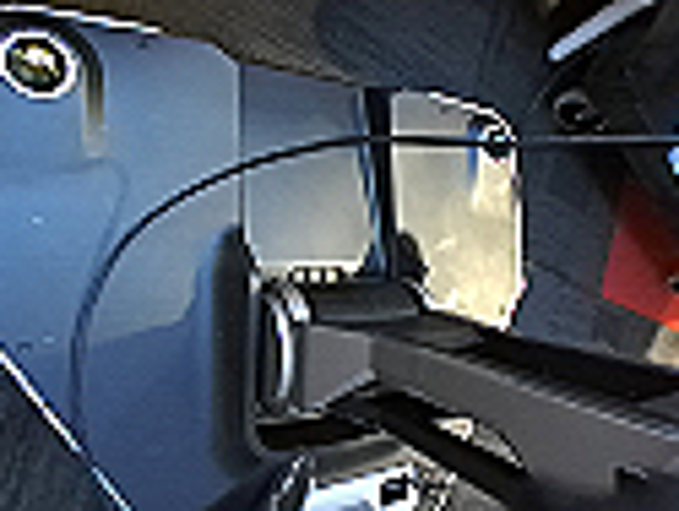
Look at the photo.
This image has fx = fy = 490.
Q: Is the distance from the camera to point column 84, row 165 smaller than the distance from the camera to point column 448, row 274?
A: Yes.
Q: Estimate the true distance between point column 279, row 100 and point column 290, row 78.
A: Looks like 1.4 in.
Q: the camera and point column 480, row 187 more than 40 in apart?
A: No.
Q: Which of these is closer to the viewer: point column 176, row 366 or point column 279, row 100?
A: That would be point column 176, row 366.
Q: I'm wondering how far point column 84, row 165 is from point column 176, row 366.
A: 7.6 in or so.
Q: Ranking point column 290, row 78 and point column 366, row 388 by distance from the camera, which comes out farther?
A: It's point column 290, row 78.
